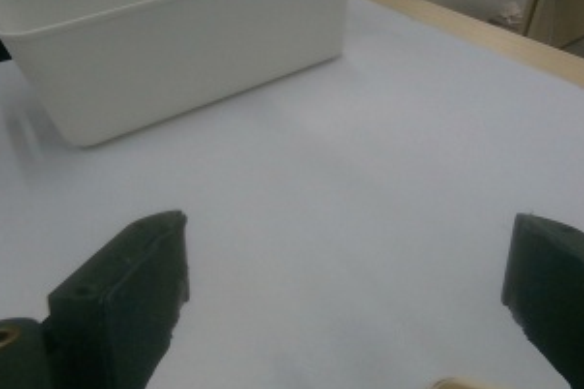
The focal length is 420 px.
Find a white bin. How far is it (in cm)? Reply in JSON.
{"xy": [134, 45], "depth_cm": 29.2}
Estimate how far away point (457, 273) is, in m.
0.230
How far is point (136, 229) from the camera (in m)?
0.086
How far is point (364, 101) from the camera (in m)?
0.354
